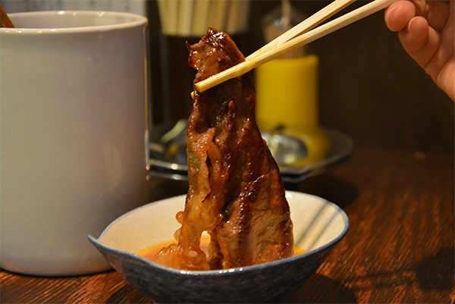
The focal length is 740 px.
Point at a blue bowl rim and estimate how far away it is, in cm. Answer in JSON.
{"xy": [222, 271], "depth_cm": 35.5}
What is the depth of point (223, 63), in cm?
39.4
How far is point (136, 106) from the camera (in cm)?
46.5
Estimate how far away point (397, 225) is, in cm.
53.0
